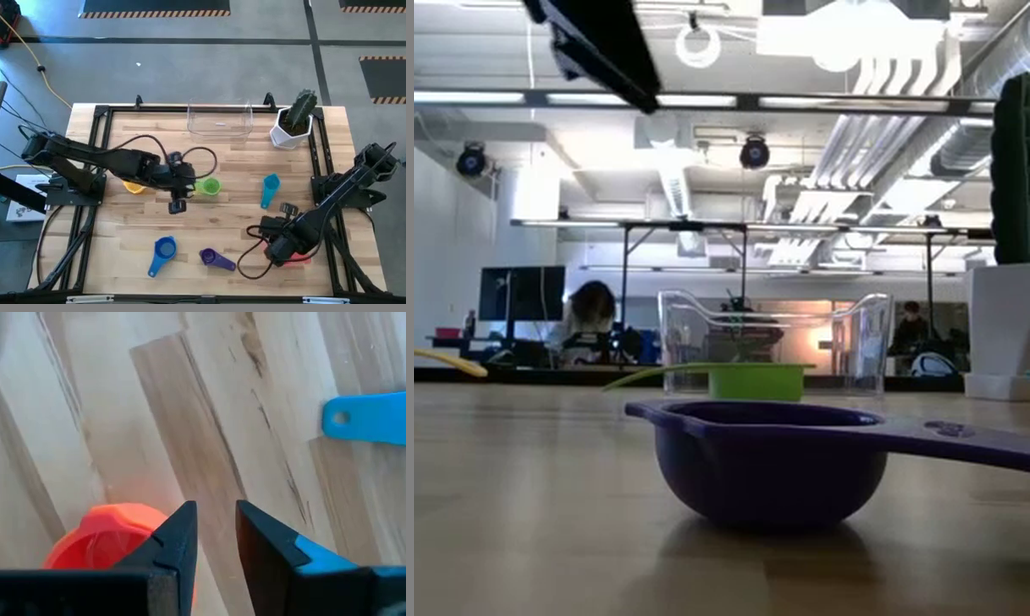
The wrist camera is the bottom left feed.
Compute the depth of the surface at (x=284, y=519) in camera coordinates. approximately 21.3 cm
Compute the depth of the surface at (x=329, y=560) in camera coordinates. approximately 6.2 cm
Compute the depth of the surface at (x=173, y=474) in camera coordinates. approximately 19.8 cm
Compute the depth of the surface at (x=348, y=584) in camera coordinates. approximately 4.2 cm
Compute the depth of the surface at (x=249, y=565) in camera coordinates. approximately 8.8 cm
Compute the depth of the surface at (x=110, y=463) in camera coordinates. approximately 19.1 cm
Is the surface at (x=241, y=574) less than 12 cm from the camera? Answer yes or no. no
Tell me how far it is between the surface at (x=284, y=519) and the surface at (x=241, y=574). approximately 5.5 cm
